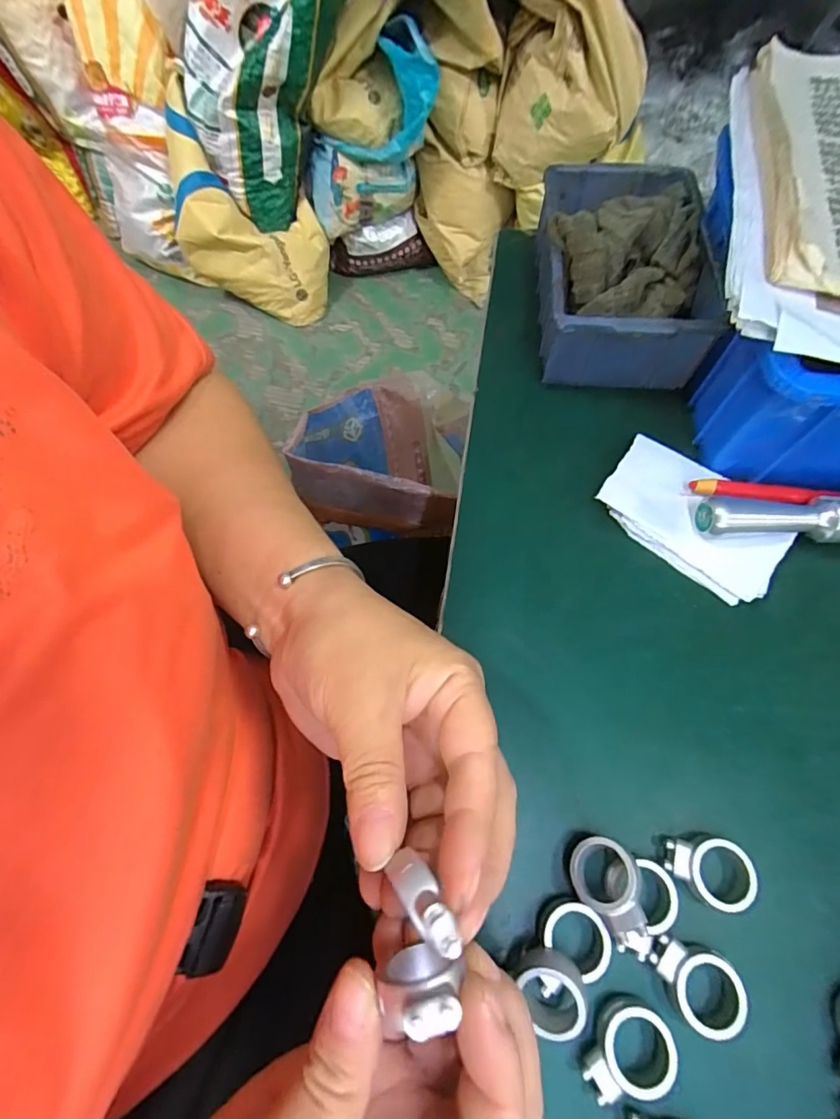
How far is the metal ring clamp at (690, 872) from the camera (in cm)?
20.1
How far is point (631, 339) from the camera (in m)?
0.269
